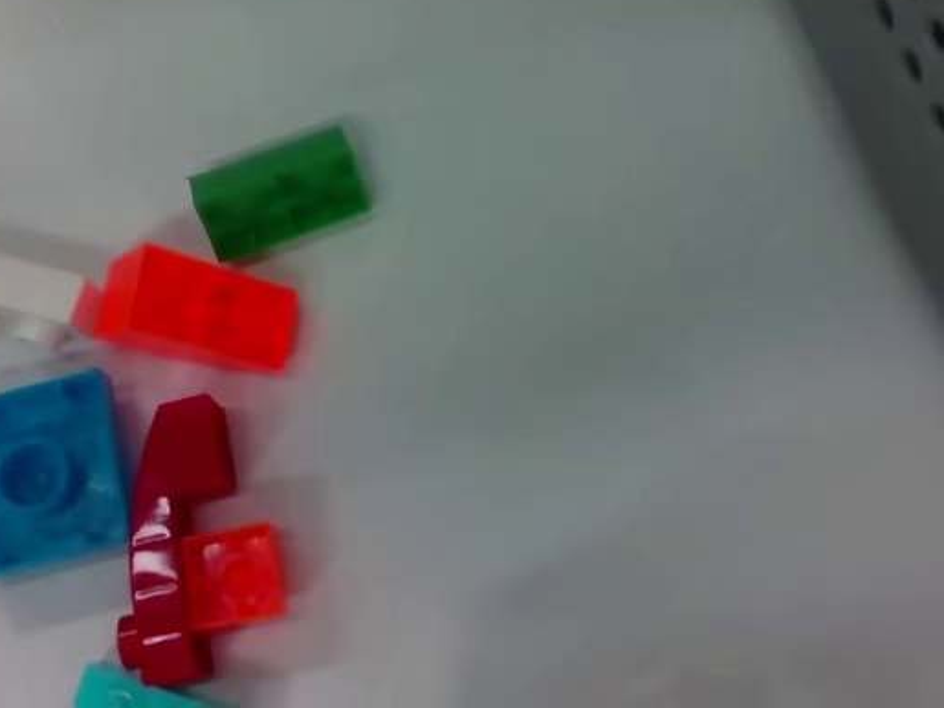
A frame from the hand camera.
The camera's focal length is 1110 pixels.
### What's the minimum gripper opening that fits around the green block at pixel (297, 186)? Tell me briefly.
Around 1.8 cm across.

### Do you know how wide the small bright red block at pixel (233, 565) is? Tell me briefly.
1.7 cm wide.

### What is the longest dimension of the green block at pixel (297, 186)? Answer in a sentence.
I'd guess 3.1 cm.

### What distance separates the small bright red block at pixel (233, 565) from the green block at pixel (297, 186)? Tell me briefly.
roughly 7.1 cm

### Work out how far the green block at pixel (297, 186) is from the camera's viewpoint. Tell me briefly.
Around 21.4 cm.

